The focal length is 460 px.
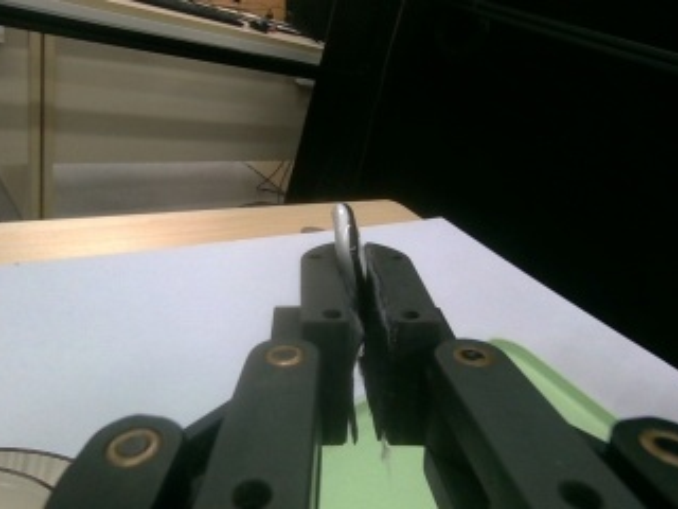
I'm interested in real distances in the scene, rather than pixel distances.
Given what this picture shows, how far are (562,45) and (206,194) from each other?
1.289 m

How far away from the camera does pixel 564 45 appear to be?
117.1 cm

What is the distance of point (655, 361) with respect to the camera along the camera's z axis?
1.886 feet

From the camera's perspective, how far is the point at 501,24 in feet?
4.213

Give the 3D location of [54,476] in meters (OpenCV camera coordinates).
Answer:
(-0.135, 0.105, 0.207)

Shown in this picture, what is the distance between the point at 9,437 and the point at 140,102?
1.401 metres

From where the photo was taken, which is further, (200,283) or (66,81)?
(66,81)

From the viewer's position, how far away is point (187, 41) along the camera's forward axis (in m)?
1.057

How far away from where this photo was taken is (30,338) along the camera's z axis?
0.974 ft

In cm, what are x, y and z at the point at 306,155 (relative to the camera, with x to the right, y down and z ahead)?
(-11.3, -33.2, 155.0)

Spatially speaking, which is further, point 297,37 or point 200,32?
point 297,37

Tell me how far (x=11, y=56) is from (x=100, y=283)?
112.5 centimetres

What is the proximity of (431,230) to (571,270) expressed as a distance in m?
0.658

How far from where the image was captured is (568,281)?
1.195 metres

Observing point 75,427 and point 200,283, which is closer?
point 75,427

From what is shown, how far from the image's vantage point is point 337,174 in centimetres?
162.5

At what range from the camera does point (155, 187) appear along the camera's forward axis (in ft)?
5.571

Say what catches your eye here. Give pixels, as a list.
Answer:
- white spoon (344, 234)
